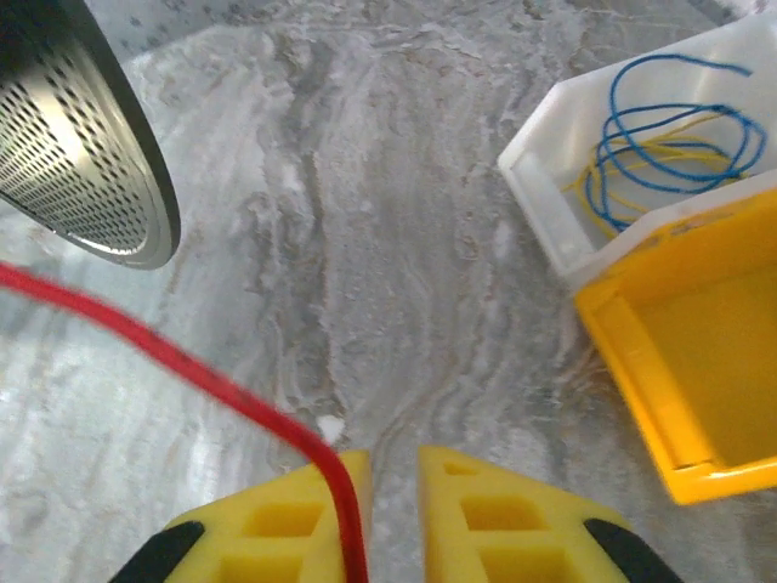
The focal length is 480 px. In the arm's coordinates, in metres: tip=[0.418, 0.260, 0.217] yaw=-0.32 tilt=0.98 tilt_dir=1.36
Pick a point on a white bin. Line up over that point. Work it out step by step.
White bin: at (546, 182)
Where the gripper would land: (452, 531)
Offset right in the picture ≈ 0.079 m
Offset up in the picture ≈ 0.200 m
Picture right, in the arm's axes = (cos(yaw), sin(yaw)) = (cos(-0.32), sin(-0.32)) = (0.949, -0.315)
Picture up, in the arm's axes = (-sin(yaw), cos(yaw)) = (0.315, 0.949)
Move = offset right · picture right + offset up · picture up = 0.079 · (0.949, -0.315) + 0.200 · (0.315, 0.949) = (0.138, 0.165) m
New position = tip + move = (0.418, 0.260) + (0.138, 0.165) = (0.556, 0.425) m
Distance to move = √(0.138² + 0.165²) = 0.215 m
Lined up to begin with (within 0.02 m)? 0.215 ≥ 0.02, so no
